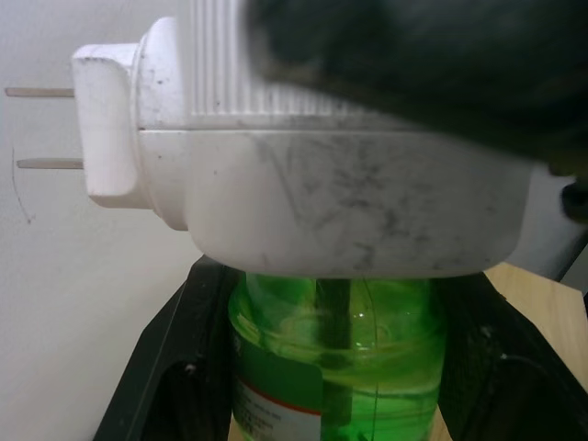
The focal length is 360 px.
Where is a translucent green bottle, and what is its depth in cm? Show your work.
Location: (307, 376)
Edges: (233, 357), (443, 357)
Apparent size = 443 - 233 = 210 px
Actual size ≈ 3.8 cm
Depth = focal length × actual size / apparent size = 360 × 3.8 / 210 = 6.5 cm
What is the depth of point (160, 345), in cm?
6.1
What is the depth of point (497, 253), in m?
0.060
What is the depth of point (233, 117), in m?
0.054
